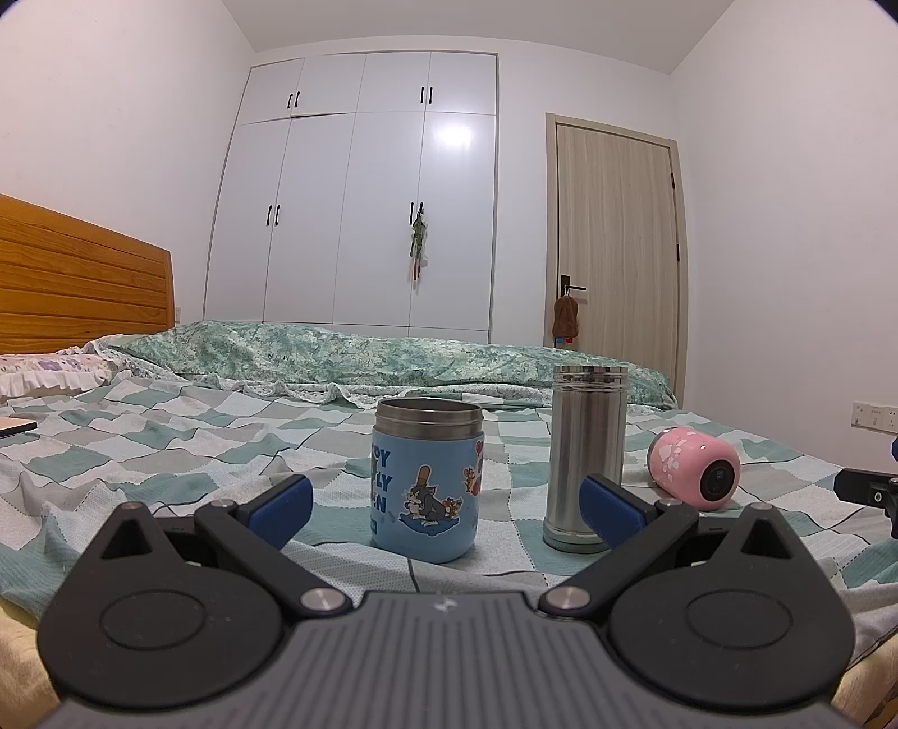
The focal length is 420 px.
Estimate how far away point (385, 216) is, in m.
2.211
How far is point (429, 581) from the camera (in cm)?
22.3
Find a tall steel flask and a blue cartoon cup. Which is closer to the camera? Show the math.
Tall steel flask: pixel (587, 396), depth ≈ 31.1 cm
Blue cartoon cup: pixel (425, 441), depth ≈ 27.3 cm
Comparison: 27.3 < 31.1
Answer: blue cartoon cup
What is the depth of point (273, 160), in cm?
218.3
